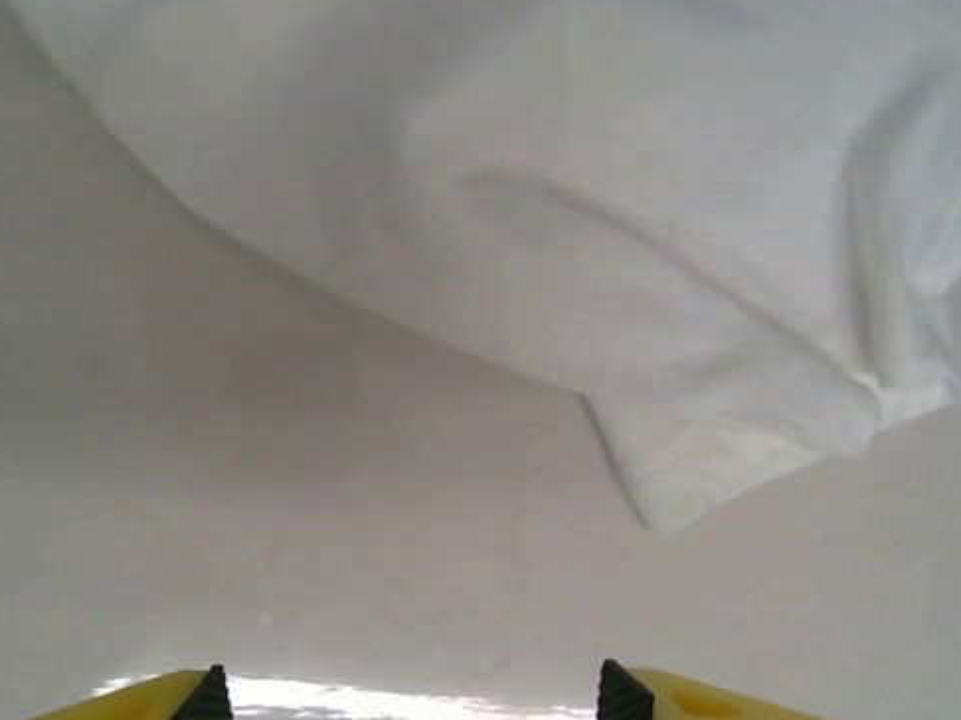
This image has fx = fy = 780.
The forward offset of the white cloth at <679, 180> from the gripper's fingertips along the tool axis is 12.9 centimetres.
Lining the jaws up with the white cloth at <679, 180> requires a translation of 6.6 centimetres right and 4.2 centimetres up.
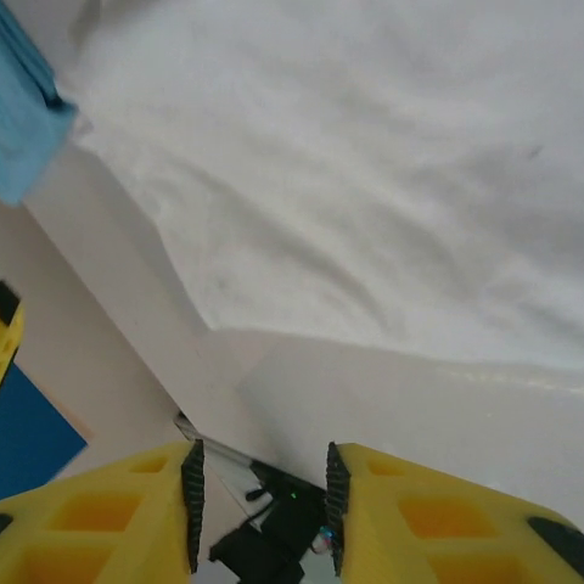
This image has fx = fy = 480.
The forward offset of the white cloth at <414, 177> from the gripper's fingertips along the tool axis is 13.9 centimetres.
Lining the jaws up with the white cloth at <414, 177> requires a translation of 6.4 centimetres right and 2.4 centimetres up.
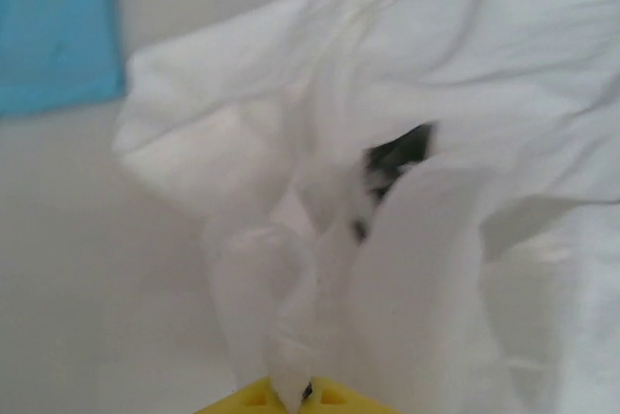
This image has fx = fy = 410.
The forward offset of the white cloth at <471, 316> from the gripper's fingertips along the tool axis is 11.3 centimetres.
